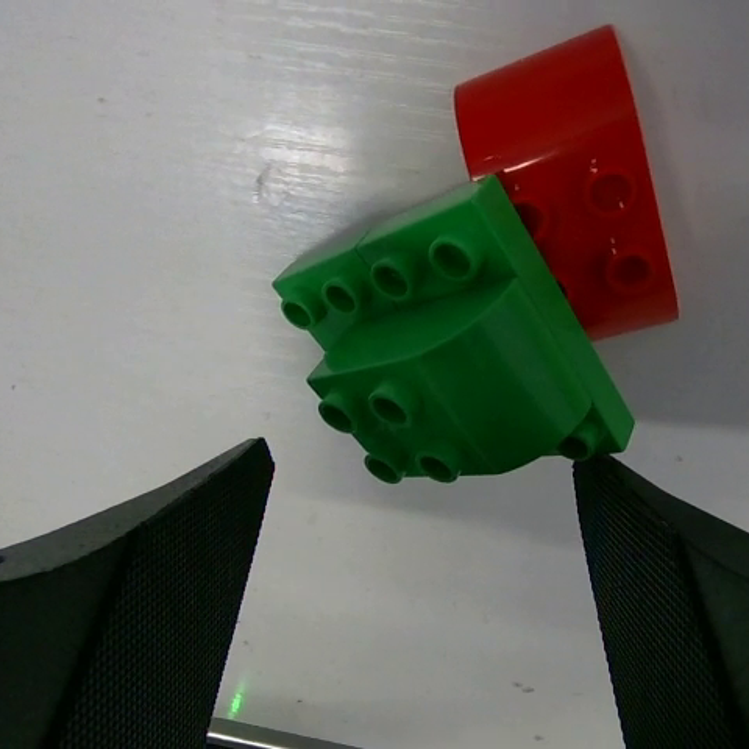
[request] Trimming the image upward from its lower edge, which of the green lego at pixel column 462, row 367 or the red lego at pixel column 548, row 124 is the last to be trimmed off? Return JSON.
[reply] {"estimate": "the red lego"}
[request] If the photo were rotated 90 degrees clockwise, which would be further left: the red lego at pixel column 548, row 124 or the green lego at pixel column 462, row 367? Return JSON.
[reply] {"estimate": "the green lego"}
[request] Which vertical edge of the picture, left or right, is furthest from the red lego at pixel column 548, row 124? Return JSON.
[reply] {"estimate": "left"}
